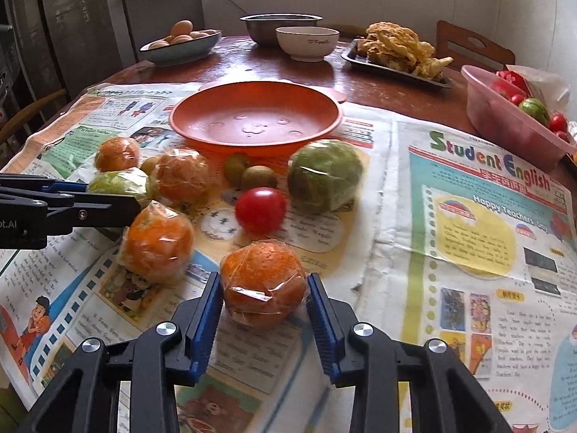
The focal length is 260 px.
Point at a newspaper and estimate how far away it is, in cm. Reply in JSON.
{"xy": [242, 420], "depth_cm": 8.9}
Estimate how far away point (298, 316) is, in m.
0.121
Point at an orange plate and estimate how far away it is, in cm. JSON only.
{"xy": [258, 117], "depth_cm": 24.8}
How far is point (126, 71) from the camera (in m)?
0.496
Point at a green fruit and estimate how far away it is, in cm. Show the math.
Location: (258, 175)
Endpoints: (241, 178), (276, 175)
Apparent span = √((276 − 241)² + (178 − 175)²) = 35 px
Actual span ≈ 2.2 cm
Distance from the camera = focal length × actual span ÷ apparent span = 260 × 2.2 ÷ 35 = 16.3 cm
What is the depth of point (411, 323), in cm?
11.3
